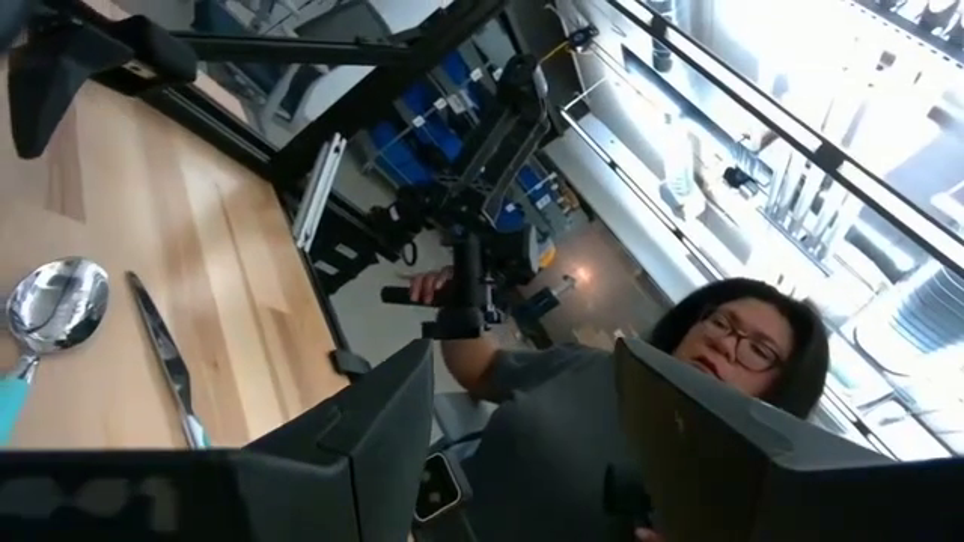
Operator: Along the gripper's forward direction, how far do the fingertips have left to the metal-bowled spoon? Report lengths in inches.
Robot: Approx. 4.8 inches.
Operator: How far ahead along the tool axis is the knife from the TCP? Report lengths in inches.
Robot: 6.5 inches.
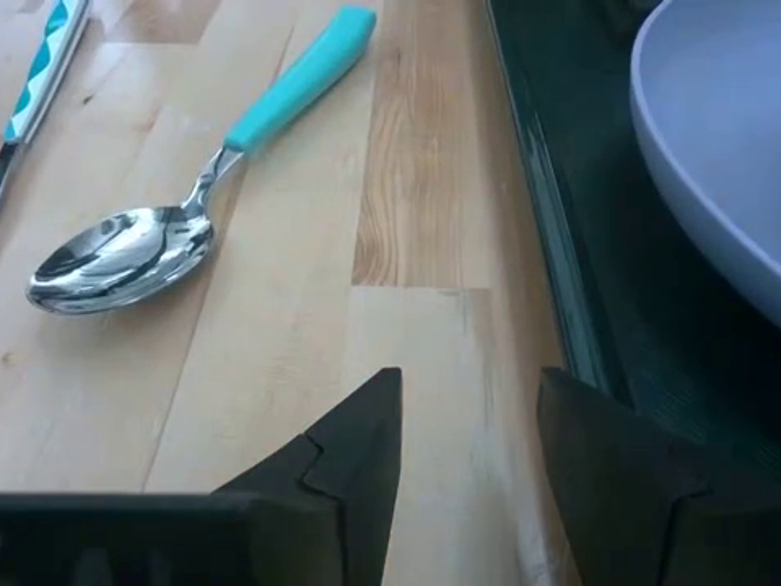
Operator: Along the gripper's forward direction, how far do the fingertips have left to the spoon? Report lengths in inches.
Robot: Approx. 2.0 inches.
Operator: How far ahead along the tool axis is the white-and-teal striped handle seen at (39, 83) from the TCP? Report lengths in inches.
Robot: 5.5 inches.
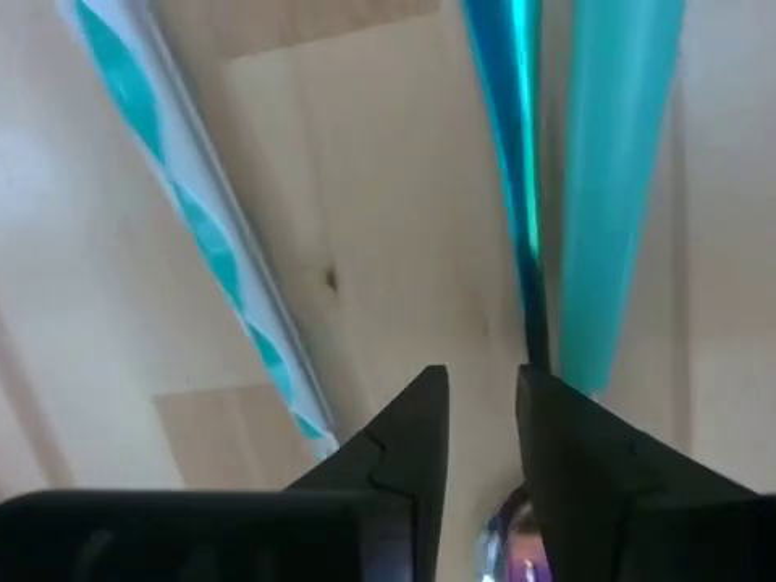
Operator: Along the gripper's forward direction, how far do the fingertips have left to the plain teal handle? Report lengths in inches.
Robot: Approx. 0.3 inches.
